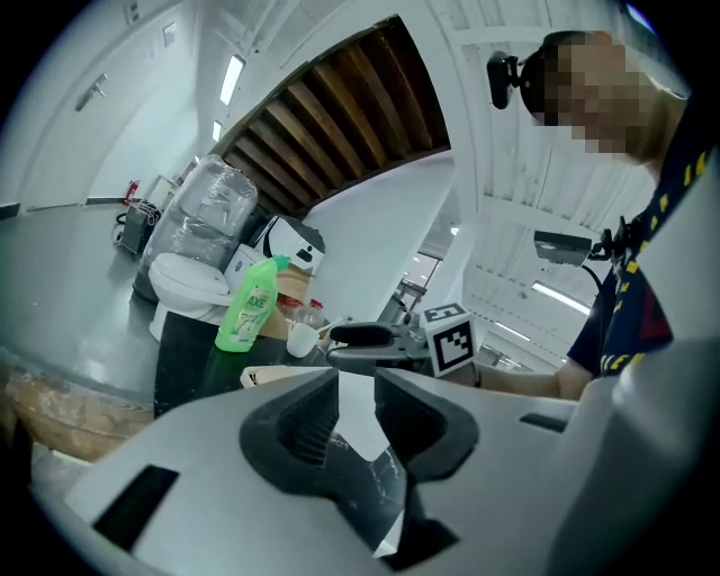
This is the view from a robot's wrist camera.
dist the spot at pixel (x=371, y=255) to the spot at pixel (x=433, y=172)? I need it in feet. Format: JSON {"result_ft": 3.6}
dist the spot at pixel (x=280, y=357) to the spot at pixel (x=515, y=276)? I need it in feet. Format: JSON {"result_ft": 12.6}
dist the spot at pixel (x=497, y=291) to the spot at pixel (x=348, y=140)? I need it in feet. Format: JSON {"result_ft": 14.0}
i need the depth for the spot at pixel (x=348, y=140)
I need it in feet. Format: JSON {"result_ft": 4.7}
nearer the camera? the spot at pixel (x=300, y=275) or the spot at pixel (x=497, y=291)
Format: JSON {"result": "spot at pixel (x=300, y=275)"}
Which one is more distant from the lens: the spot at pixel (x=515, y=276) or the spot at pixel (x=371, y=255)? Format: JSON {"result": "spot at pixel (x=515, y=276)"}
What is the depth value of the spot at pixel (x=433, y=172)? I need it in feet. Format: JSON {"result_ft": 4.8}
